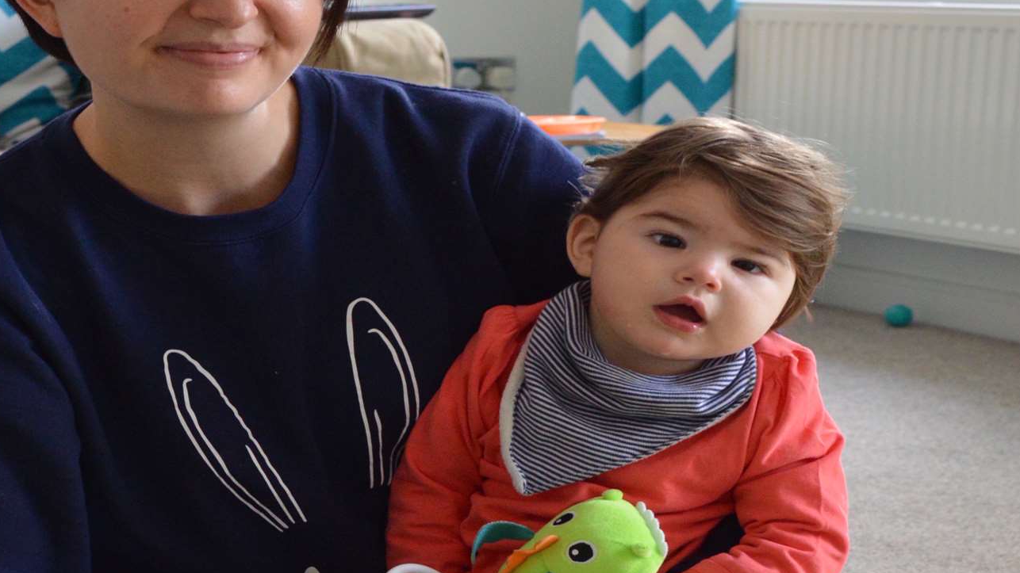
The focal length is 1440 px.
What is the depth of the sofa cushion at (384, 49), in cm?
296.1
